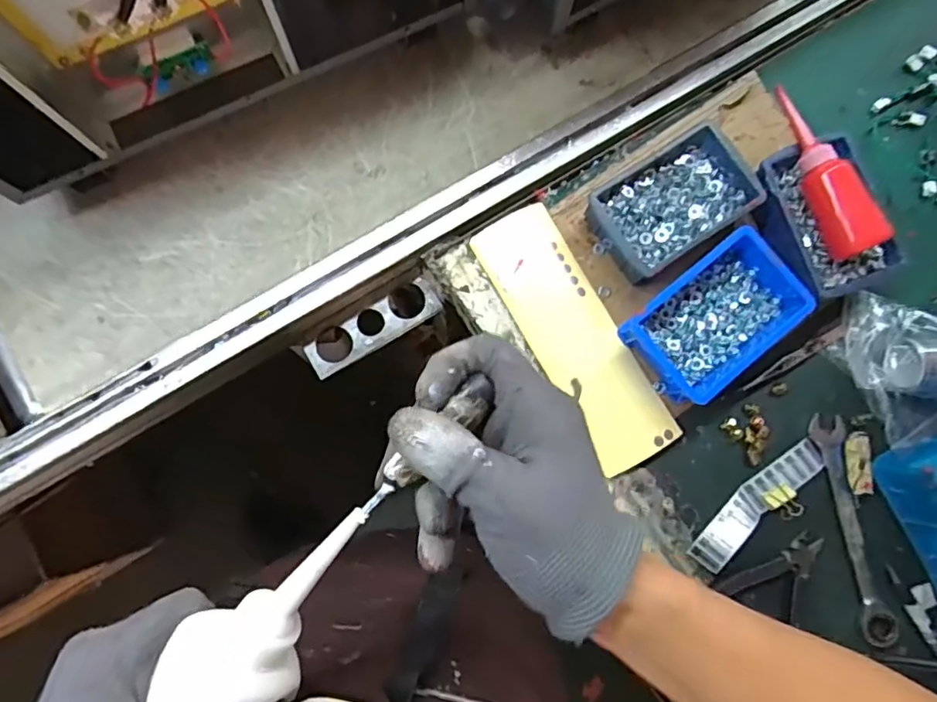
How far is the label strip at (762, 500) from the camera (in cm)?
54.1
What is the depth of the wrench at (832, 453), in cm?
55.2
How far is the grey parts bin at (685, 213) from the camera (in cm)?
56.2
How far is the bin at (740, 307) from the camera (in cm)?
54.8
